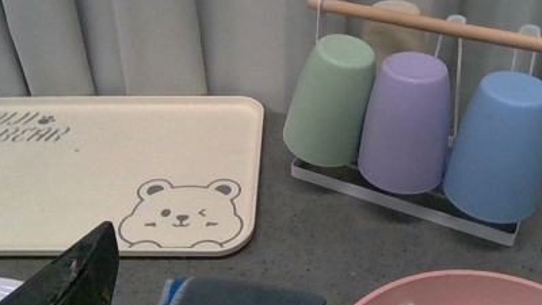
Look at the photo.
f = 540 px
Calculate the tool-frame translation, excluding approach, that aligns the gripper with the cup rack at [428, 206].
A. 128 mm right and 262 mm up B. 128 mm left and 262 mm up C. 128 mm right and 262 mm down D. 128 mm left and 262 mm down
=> C
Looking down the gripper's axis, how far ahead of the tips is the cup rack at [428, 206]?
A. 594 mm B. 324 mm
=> B
